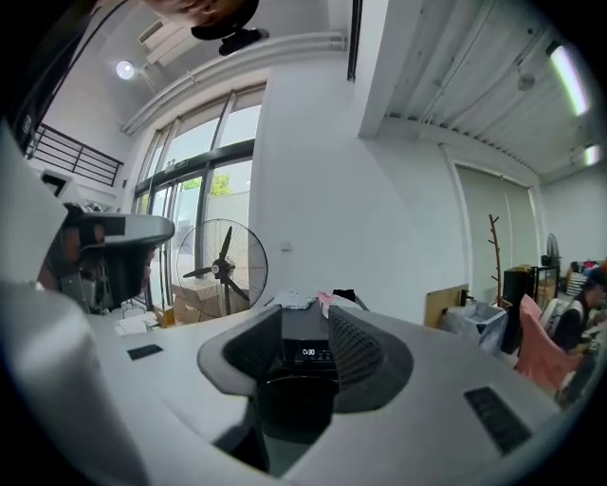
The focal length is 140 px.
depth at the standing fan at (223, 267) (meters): 1.16
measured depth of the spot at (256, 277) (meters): 1.28
